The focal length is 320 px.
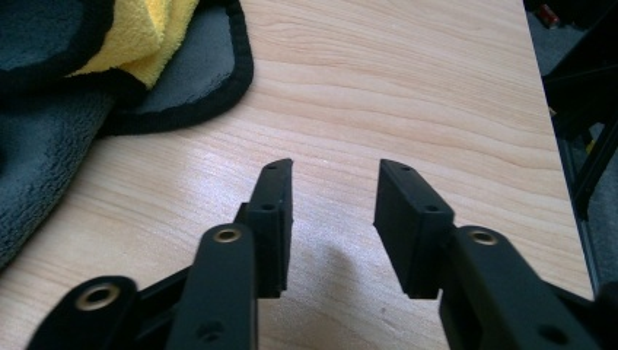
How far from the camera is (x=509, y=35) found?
0.759 feet

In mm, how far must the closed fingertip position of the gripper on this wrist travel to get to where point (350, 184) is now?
28

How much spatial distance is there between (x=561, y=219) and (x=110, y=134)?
206 millimetres

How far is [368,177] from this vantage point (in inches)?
5.60

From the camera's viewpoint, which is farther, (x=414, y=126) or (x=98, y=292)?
(x=414, y=126)

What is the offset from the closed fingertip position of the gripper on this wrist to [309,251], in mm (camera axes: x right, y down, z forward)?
(-8, 22, 8)

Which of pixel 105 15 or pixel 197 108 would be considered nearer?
pixel 105 15

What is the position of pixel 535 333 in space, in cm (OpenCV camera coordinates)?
(3.3, 2.3, 4.6)

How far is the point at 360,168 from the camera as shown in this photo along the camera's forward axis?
0.474 ft

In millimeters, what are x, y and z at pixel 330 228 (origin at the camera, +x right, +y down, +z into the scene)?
(9, 21, 126)

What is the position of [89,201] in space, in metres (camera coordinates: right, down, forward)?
(-0.081, 0.010, 0.117)

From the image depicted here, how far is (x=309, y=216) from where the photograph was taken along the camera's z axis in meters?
0.128

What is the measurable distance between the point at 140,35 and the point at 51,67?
1.21 inches

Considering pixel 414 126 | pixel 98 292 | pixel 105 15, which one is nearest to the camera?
pixel 98 292

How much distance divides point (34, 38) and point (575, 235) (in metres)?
0.227

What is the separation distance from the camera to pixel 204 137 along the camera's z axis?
14.0 cm

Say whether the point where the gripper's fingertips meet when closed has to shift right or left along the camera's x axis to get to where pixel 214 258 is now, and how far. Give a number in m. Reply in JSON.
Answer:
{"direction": "left", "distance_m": 0.027}

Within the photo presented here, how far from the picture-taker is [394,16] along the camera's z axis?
22.0 cm

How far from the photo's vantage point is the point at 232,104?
0.152 metres

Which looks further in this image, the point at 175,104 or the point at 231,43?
the point at 231,43

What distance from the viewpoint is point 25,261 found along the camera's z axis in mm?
103

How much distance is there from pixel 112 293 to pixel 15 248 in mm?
74

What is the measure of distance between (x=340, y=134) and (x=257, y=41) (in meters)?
0.078

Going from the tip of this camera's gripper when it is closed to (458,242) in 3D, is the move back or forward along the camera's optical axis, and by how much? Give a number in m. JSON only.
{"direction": "back", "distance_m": 0.046}

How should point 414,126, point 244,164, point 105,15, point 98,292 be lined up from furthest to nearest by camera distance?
point 414,126, point 244,164, point 105,15, point 98,292

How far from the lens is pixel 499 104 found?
18.5 cm
